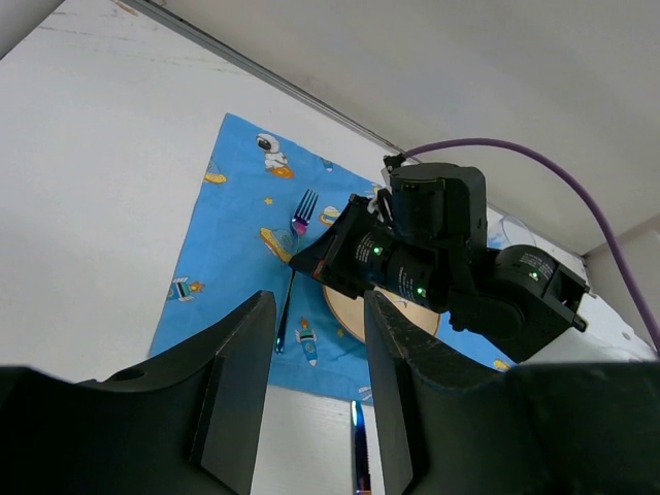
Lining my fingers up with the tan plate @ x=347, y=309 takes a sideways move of 0.9 inches right.
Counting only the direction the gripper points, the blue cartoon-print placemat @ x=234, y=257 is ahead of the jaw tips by 8.1 inches.
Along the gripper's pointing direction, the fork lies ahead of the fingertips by 11.3 inches.
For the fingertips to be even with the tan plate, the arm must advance 6.9 inches.
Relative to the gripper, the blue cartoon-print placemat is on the left.
